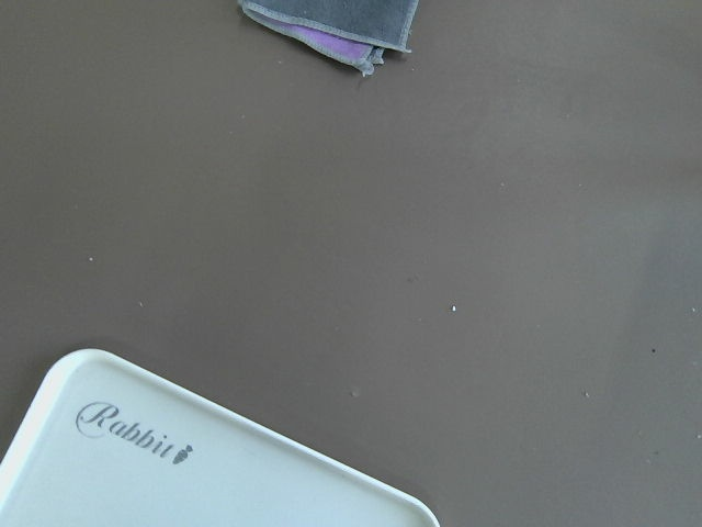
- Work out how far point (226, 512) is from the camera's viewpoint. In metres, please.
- 0.360 metres from the camera.
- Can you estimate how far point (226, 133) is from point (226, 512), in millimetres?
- roughly 279 millimetres
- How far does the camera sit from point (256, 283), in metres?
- It's roughly 0.379 metres from the lens.
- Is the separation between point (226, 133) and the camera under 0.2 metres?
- No.
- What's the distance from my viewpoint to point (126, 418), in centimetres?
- Its depth is about 36.9 centimetres.
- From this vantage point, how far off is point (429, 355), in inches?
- 14.6 inches.
